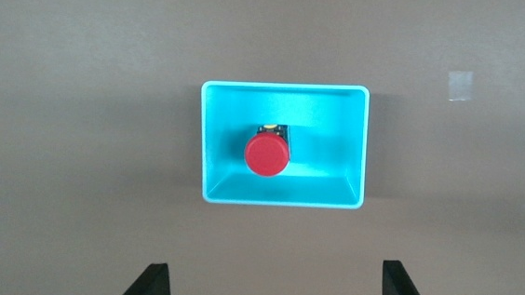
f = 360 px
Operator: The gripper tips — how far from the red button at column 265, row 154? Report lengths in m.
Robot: 0.152m
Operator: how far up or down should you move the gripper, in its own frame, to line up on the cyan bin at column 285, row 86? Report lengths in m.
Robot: 0.090m up
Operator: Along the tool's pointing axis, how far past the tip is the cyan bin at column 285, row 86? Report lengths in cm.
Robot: 15.3cm
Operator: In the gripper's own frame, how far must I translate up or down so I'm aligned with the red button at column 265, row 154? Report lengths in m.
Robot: 0.032m up
